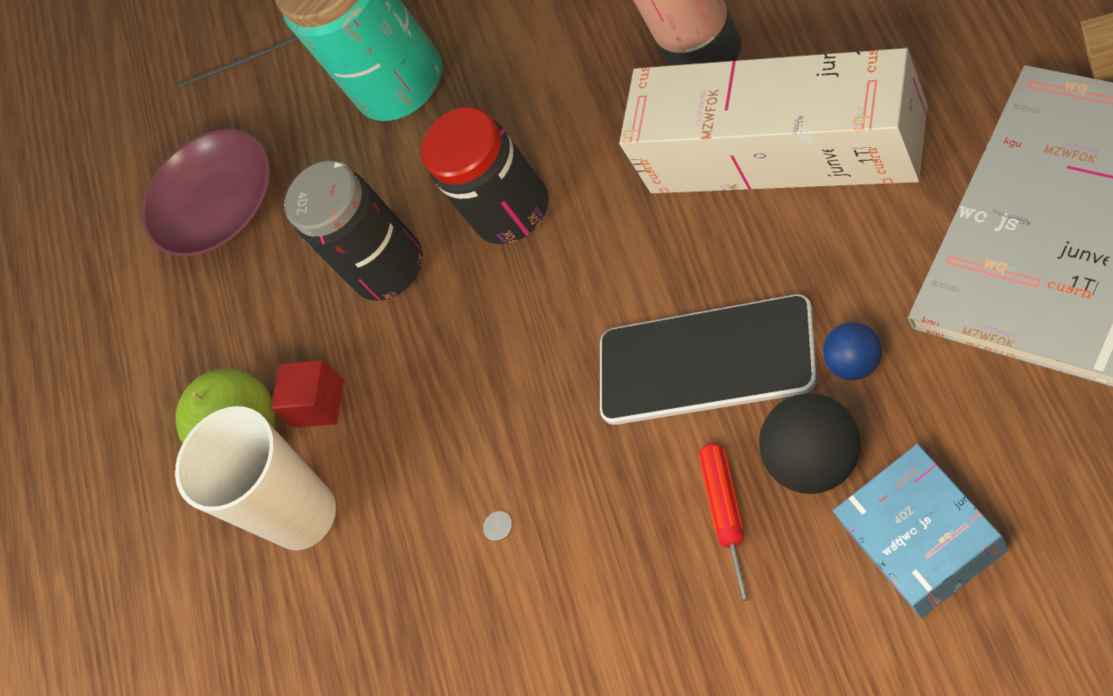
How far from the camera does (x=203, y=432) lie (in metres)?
1.237

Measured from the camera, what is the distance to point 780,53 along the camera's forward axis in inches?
52.27

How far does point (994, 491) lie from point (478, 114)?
1.521 feet

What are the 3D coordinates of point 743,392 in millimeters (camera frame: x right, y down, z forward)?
(131, 31, 1198)

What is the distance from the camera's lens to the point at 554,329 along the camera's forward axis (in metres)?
1.293

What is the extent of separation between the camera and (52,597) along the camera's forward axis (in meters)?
1.362

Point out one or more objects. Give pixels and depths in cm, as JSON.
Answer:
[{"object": "bowl", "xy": [205, 192], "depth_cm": 149.1}, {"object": "jar", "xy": [484, 175], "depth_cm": 126.8}]

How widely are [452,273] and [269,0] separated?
1.270ft

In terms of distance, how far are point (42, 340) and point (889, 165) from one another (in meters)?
0.748

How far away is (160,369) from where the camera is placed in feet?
4.677

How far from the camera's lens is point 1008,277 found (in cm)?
115.1

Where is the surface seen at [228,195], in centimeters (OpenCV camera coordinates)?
(-28.3, -13.2, 147.9)

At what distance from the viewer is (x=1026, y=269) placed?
45.21 inches

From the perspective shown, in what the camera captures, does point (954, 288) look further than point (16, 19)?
No

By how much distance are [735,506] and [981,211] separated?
0.265 metres

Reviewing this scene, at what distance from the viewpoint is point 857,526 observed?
110.1 cm

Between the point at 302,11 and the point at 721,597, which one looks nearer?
the point at 721,597
